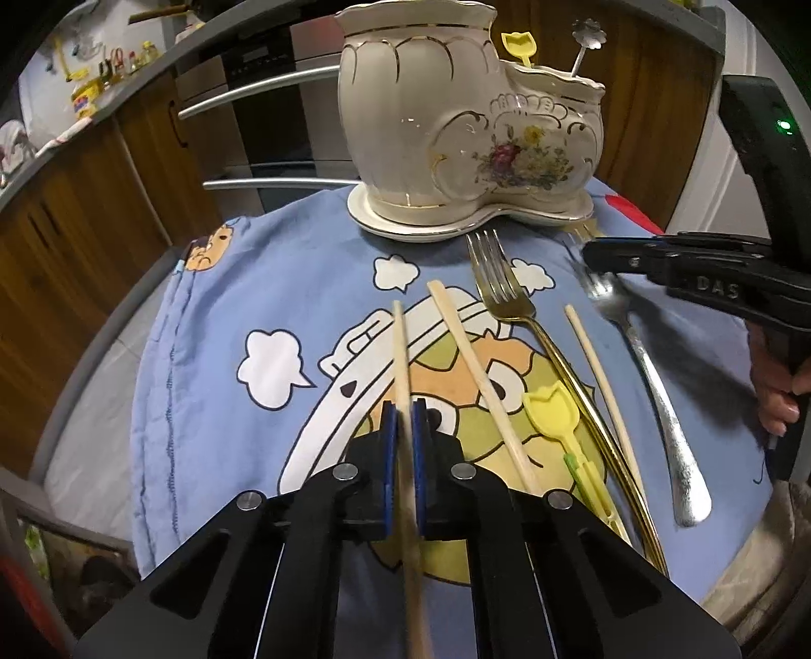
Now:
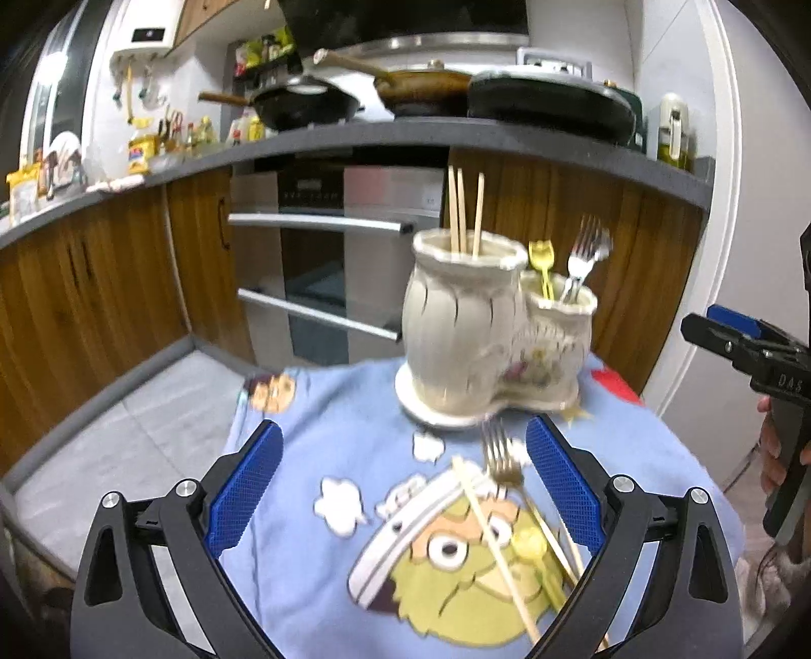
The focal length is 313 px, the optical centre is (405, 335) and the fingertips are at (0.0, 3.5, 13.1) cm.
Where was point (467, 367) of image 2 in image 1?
[427, 144]
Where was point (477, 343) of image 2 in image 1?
[435, 105]
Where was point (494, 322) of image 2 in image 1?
[457, 77]
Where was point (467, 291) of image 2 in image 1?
[410, 43]
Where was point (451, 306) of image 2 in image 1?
[390, 60]
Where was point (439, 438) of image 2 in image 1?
[410, 263]
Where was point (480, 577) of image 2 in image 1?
[479, 462]
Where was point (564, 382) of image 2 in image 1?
[575, 185]
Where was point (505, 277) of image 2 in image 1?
[463, 20]
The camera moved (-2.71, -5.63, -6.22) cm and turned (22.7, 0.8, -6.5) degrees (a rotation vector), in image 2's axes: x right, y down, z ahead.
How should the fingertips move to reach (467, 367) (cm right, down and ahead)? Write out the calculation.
In image 1: (427, 144)
Lens distortion: too large to triangulate
Depth ≈ 21.6 cm
Right of the camera = (x - centre x) * depth / focal length = (467 - 405) * 21.6 / 313 = 4.3 cm
Down from the camera = (y - centre y) * depth / focal length = (367 - 335) * 21.6 / 313 = 2.2 cm
Offset = (right, down, depth) - fingertips = (4.3, 2.2, 21.6) - (0.0, 3.5, 13.1) = (4.3, -1.3, 8.5) cm
If I closed now, would that point be between the fingertips? no
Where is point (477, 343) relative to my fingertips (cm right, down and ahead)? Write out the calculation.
In image 1: (435, 105)
Lens distortion: too large to triangulate
Depth ≈ 20.6 cm
Right of the camera = (x - centre x) * depth / focal length = (477 - 405) * 20.6 / 313 = 4.7 cm
Down from the camera = (y - centre y) * depth / focal length = (343 - 335) * 20.6 / 313 = 0.5 cm
Offset = (right, down, depth) - fingertips = (4.7, 0.5, 20.6) - (0.0, 3.5, 13.1) = (4.7, -3.0, 7.5) cm
If I closed now, would that point be between the fingertips? no
